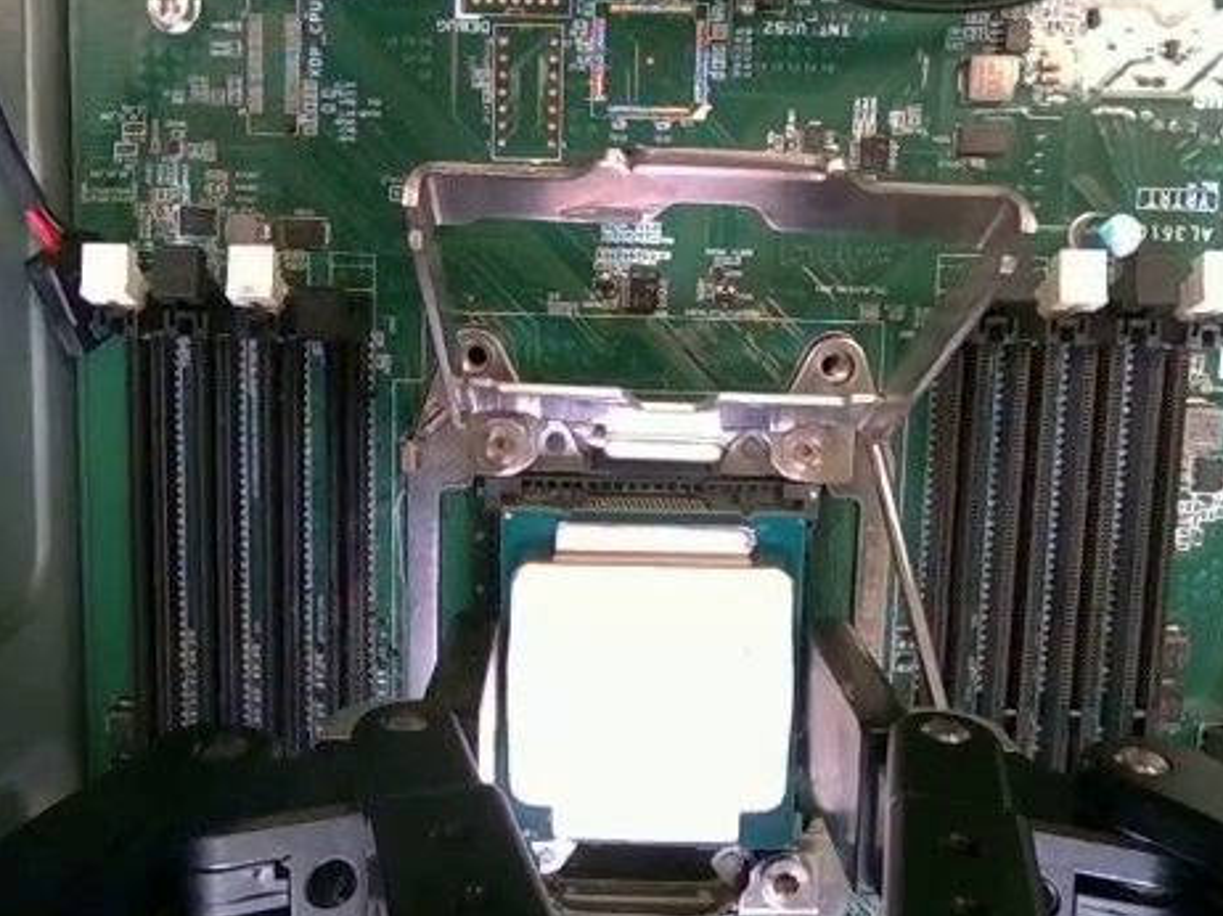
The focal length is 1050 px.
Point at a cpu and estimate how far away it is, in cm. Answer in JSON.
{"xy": [649, 700], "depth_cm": 14.6}
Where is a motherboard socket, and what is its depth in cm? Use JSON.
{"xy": [634, 493], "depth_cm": 16.1}
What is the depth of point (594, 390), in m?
0.155
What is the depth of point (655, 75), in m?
0.159
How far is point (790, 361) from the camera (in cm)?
16.3
